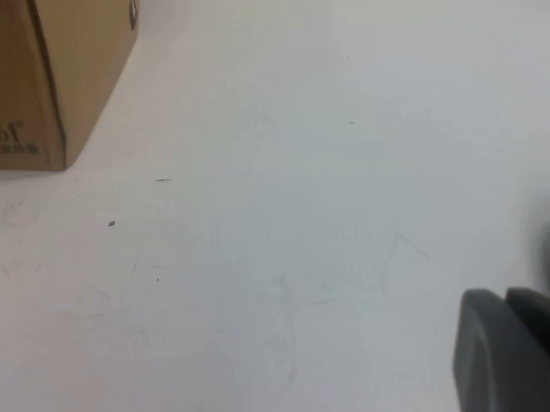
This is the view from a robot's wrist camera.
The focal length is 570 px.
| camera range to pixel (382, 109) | 0.425 meters |
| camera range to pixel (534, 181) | 0.362 meters |
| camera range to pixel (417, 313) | 0.276 meters |
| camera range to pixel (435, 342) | 0.263 meters |
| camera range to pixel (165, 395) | 0.239 meters |
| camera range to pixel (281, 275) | 0.293 meters |
